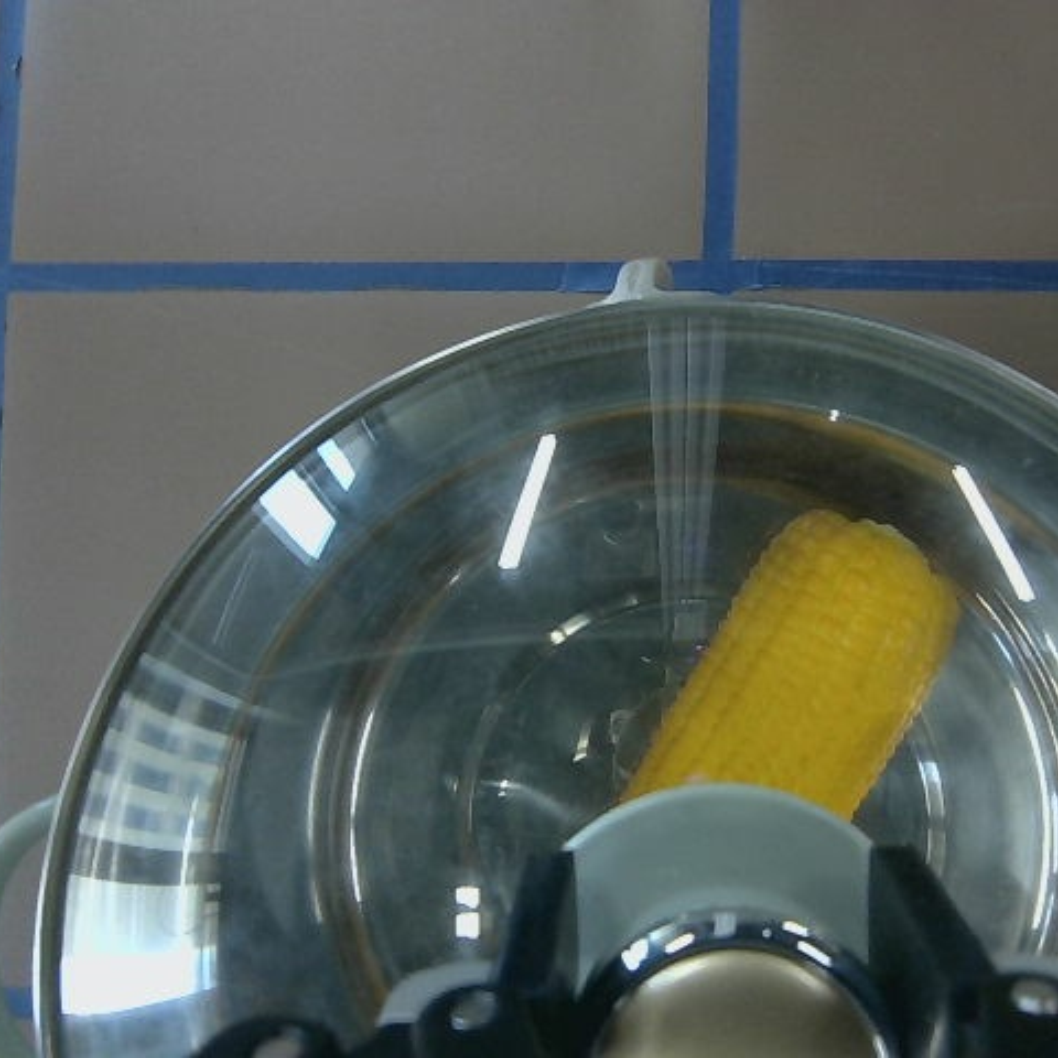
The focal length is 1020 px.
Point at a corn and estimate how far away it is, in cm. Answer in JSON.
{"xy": [816, 664], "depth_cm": 23.0}
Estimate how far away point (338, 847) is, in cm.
24.1
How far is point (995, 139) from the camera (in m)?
0.330
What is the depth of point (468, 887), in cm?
27.2
